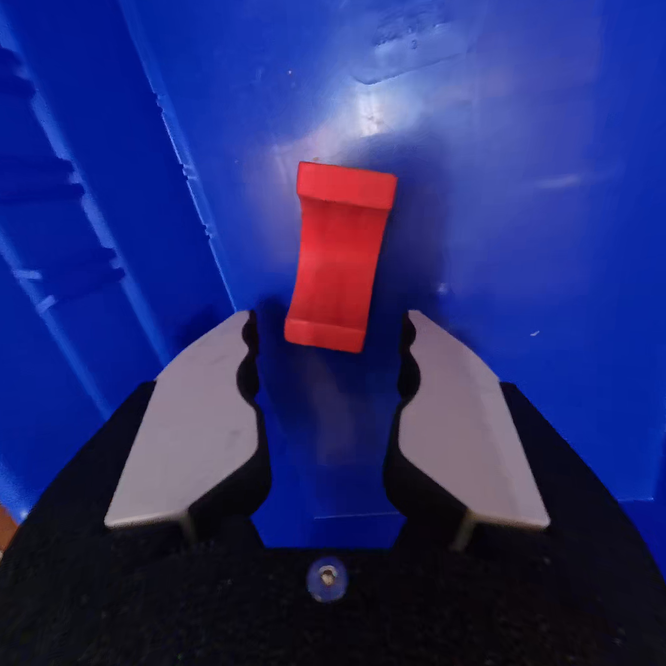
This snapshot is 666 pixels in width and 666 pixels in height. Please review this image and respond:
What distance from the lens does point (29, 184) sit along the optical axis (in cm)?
8.2

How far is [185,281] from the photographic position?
0.424ft

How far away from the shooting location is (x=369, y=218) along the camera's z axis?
0.392 ft

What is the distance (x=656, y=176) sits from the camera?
122 millimetres

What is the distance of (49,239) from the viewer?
8.4 centimetres

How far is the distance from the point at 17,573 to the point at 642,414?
8.59 inches

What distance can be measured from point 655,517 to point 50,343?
25.8 cm

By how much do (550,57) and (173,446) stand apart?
15.6 centimetres

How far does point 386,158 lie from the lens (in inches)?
5.05

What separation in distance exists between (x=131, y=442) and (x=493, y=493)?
74mm

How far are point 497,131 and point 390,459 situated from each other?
0.383ft

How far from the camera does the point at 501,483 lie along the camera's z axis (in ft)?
0.215

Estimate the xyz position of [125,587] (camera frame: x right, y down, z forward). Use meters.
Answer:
(-0.029, 0.036, 0.047)

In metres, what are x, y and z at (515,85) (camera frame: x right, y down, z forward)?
(0.060, -0.081, 0.116)

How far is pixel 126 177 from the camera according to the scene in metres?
0.109

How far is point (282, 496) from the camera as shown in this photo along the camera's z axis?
0.178 m

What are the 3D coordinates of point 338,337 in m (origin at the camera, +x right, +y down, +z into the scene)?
(0.002, 0.002, 0.130)

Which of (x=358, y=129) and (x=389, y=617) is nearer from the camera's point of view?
(x=389, y=617)

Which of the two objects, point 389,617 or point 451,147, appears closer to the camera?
point 389,617

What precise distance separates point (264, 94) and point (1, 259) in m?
0.097

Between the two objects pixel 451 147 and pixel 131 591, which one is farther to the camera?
pixel 451 147
